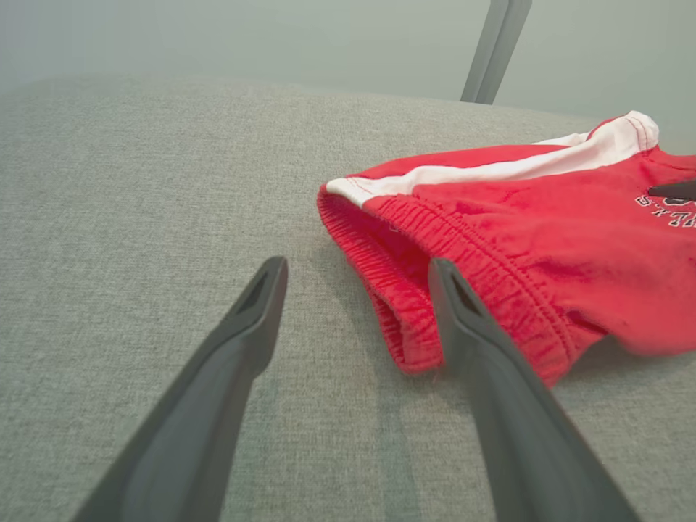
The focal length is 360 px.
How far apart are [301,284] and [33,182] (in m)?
0.17

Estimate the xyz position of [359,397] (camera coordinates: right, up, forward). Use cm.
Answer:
(0.5, -5.2, 13.7)

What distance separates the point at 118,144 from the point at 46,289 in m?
0.12

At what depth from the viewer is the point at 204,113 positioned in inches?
10.32

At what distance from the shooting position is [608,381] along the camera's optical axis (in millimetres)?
152

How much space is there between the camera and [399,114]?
292 millimetres

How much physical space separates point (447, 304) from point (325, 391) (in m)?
0.07

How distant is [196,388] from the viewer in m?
0.07

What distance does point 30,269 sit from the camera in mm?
157

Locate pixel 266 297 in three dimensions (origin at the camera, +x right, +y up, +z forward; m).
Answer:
(-0.021, -0.009, 0.092)

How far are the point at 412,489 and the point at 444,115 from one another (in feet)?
0.91

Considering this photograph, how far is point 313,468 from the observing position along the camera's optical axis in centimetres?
12.2

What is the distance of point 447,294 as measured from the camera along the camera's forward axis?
0.09 metres

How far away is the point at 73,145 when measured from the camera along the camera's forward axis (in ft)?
0.73

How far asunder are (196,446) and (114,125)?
0.851 ft

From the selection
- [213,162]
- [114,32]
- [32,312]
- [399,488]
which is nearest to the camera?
[399,488]

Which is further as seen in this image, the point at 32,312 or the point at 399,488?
the point at 32,312

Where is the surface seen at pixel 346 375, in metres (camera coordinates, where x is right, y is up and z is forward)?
(-0.001, -0.045, 0.142)

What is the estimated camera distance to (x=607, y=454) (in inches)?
5.27

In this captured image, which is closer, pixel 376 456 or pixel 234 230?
pixel 376 456

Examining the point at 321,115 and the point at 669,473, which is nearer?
the point at 669,473

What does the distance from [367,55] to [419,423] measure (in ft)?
1.99

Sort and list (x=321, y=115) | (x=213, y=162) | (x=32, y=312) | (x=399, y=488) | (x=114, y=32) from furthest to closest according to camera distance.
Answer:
1. (x=114, y=32)
2. (x=321, y=115)
3. (x=213, y=162)
4. (x=32, y=312)
5. (x=399, y=488)
